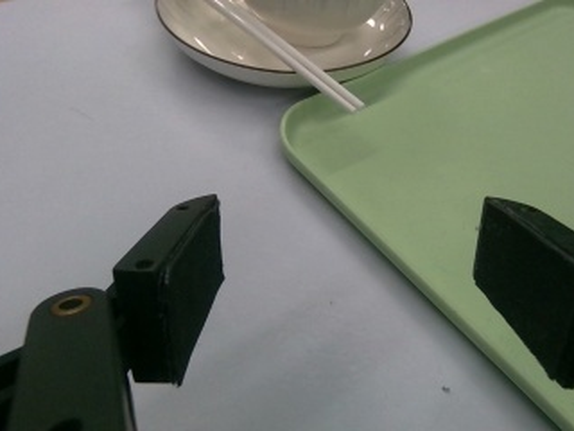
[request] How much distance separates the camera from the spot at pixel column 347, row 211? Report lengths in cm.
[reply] approx. 19.6 cm
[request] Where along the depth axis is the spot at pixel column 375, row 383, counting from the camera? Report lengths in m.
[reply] approx. 0.153 m
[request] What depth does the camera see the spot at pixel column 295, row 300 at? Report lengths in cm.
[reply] approx. 17.4 cm
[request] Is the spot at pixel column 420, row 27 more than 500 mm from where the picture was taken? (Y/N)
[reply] N
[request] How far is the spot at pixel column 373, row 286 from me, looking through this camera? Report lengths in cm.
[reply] approx. 17.9 cm
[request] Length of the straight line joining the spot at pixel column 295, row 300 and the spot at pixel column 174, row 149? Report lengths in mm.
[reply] approx. 115 mm
